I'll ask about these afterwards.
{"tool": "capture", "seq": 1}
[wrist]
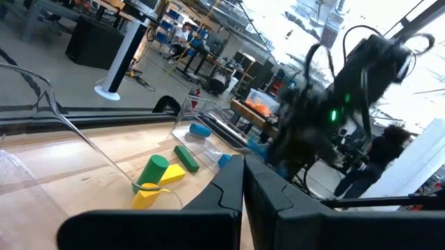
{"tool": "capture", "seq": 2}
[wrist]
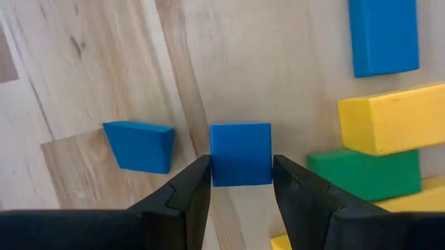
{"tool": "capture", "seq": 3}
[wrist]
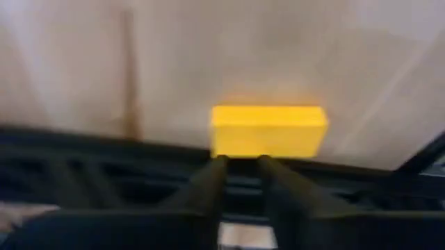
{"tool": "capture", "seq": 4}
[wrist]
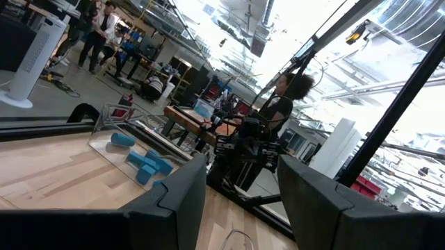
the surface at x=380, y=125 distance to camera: 723 mm
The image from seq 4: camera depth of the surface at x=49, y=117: 2338 mm
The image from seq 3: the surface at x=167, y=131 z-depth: 156 mm
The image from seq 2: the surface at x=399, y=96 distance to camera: 111 mm
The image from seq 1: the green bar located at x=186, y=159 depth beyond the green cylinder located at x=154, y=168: 163 mm
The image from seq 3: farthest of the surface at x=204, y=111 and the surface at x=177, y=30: the surface at x=204, y=111
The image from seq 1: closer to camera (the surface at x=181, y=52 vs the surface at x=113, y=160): the surface at x=113, y=160
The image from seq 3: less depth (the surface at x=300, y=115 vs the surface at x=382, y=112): the surface at x=300, y=115
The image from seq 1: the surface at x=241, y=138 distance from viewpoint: 860 mm
